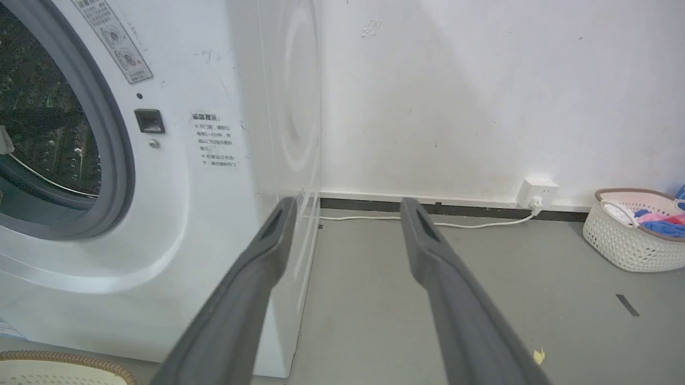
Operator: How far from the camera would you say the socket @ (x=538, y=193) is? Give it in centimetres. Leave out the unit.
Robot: 80.8
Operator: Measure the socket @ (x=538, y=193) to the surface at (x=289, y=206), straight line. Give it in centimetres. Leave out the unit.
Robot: 95.1
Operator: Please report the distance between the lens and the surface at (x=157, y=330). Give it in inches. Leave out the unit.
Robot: 15.5
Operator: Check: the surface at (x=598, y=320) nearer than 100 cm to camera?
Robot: yes
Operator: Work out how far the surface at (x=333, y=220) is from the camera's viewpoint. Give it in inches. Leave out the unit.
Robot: 33.9
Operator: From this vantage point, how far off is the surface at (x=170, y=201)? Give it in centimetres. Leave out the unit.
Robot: 28.1
